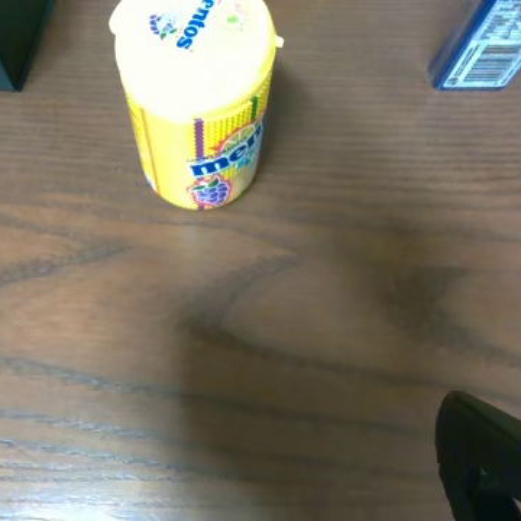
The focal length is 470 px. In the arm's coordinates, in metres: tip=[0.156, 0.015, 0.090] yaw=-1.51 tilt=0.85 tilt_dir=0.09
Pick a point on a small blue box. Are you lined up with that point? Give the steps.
Small blue box: pixel (482, 57)
Spot straight below the gripper: (207, 449)
Gap right in the picture: about 0.137 m
Gap up in the picture: about 0.178 m
Picture right, in the arm's axes = (cos(yaw), sin(yaw)) = (cos(-1.51), sin(-1.51)) = (0.061, -0.998)
Picture up, in the arm's axes = (-sin(yaw), cos(yaw)) = (0.998, 0.061)
Move = gap right * picture right + gap up * picture up = 0.137 * (0.061, -0.998) + 0.178 * (0.998, 0.061) = (0.186, -0.126) m
Target = tip + move = (0.156, 0.015) + (0.186, -0.126) = (0.342, -0.111) m
Distance to move = sqrt(0.186^2 + (-0.126)^2) = 0.225 m
Lined up (within 0.02 m)? 0.225 >= 0.02, so no
